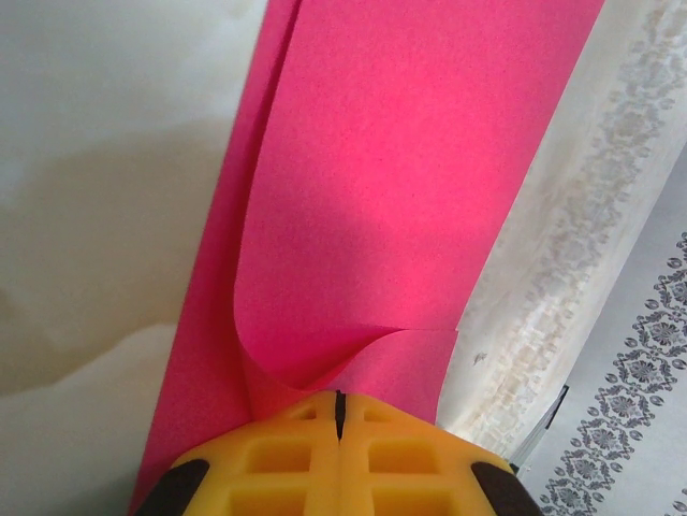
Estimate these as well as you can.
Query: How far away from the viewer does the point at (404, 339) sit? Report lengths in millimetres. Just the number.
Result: 109
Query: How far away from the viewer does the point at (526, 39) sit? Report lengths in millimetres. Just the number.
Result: 93
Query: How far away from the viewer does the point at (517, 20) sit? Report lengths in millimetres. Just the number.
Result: 88
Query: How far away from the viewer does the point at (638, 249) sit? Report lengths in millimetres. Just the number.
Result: 537
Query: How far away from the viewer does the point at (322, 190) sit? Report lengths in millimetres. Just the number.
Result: 66
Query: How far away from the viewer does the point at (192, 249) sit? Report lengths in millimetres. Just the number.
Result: 53
